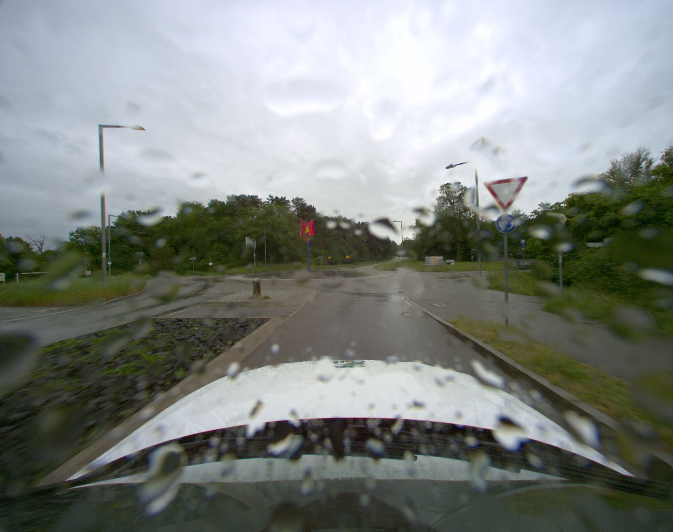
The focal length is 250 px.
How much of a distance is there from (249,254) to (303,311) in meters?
51.0

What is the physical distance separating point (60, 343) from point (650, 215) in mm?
29417

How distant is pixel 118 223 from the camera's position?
193 ft

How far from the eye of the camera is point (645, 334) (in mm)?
5337

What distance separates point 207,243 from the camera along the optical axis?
59.7 meters

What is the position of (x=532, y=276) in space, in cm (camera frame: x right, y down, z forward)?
(1519, 90, 2000)

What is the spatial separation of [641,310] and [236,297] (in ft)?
42.8

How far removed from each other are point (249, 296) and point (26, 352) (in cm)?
656

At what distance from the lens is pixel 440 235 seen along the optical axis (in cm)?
6535

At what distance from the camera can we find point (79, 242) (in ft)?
181

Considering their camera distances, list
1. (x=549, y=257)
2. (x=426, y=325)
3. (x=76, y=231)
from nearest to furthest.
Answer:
(x=426, y=325) < (x=549, y=257) < (x=76, y=231)

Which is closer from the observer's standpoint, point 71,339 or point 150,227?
point 71,339

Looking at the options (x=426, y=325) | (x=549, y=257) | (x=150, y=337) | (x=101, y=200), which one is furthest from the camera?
(x=549, y=257)

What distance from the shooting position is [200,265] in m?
53.3

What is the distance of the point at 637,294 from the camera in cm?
653

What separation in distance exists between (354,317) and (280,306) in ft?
11.2

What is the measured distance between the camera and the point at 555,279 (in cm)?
1980

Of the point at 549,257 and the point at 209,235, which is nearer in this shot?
the point at 549,257

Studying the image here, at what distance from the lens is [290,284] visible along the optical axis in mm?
18367

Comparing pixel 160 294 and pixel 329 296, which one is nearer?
pixel 329 296

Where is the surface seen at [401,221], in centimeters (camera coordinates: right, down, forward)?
(1039, -724, 4327)

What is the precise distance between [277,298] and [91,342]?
6.19 m

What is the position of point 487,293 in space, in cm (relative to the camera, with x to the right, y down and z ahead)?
(734, 146, 1266)
